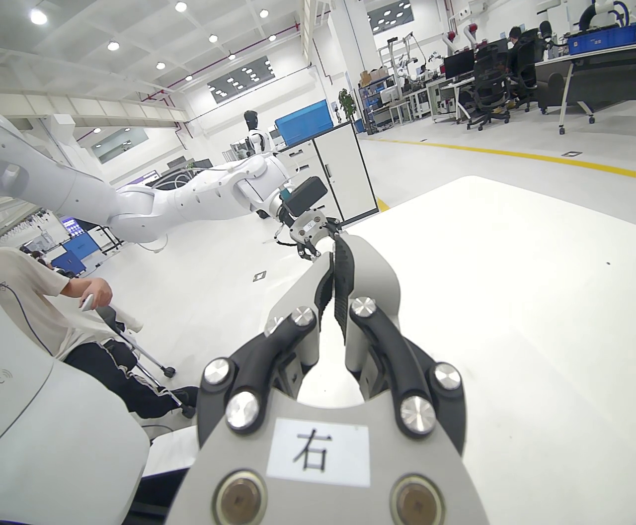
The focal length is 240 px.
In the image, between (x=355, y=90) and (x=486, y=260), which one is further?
(x=355, y=90)

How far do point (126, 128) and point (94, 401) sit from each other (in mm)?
7345

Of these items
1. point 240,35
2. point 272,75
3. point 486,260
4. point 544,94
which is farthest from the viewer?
point 272,75

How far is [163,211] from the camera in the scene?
524 mm

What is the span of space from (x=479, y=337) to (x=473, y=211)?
0.306m

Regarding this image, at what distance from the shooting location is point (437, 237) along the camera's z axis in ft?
1.500

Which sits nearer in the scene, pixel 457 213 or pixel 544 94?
pixel 457 213

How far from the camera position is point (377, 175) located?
3537 mm

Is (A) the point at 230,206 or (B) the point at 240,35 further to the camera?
(B) the point at 240,35

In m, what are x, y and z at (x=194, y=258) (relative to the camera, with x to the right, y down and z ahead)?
(-1.938, 0.101, 3.533)

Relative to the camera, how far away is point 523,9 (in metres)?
3.891

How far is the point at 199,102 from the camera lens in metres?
5.729

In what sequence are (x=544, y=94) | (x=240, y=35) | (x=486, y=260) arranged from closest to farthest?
(x=486, y=260)
(x=544, y=94)
(x=240, y=35)

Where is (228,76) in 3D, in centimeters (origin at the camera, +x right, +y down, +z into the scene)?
(-232.9, -434.6, 560.6)

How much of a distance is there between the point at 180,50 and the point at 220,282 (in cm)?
545.4

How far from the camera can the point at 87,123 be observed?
4.388m

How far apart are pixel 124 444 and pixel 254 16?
6.904 metres

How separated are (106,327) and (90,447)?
2.900ft

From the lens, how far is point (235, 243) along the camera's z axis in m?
3.326

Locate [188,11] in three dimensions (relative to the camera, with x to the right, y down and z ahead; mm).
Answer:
(-2334, -4152, 3668)

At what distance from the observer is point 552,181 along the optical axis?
1.632 meters

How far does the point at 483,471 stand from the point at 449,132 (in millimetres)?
4838

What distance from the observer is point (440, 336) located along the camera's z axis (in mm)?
290
